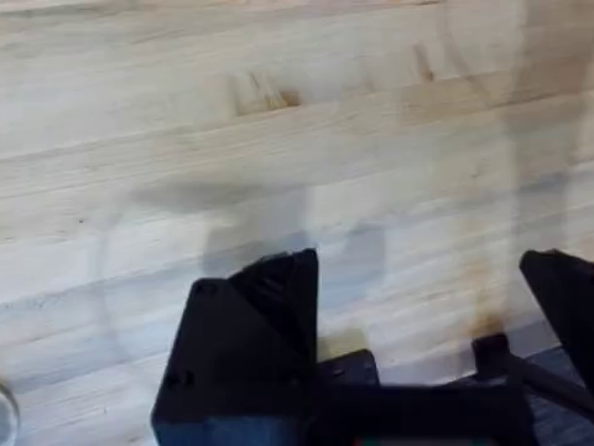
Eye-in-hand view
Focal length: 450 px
30 centimeters — is the spot at column 585, row 170 closer than that to the camera?

No

Does the spot at column 154, row 143 or the spot at column 585, row 24 sit farther from the camera?

The spot at column 585, row 24

distance the spot at column 154, row 143 and the spot at column 469, row 155
I need it in cm.

36.4 centimeters

I need to know which of the spot at column 469, row 155 and the spot at column 36, row 228 is farther from the camera.

The spot at column 469, row 155

How far from the camera would you say the spot at column 30, row 32 is in cm?

45.9 centimeters

